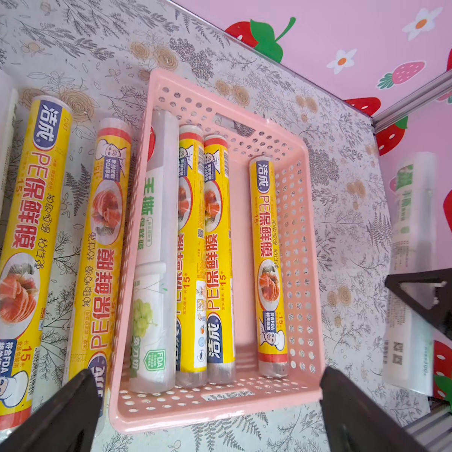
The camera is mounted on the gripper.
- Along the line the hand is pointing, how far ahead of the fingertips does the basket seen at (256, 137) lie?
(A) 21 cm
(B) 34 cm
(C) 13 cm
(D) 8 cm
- B
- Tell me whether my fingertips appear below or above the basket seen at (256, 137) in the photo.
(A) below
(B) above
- A
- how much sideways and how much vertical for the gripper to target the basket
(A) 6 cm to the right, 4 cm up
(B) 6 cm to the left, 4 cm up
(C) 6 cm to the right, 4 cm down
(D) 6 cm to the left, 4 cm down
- A
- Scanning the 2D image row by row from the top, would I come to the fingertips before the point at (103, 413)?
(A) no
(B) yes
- B
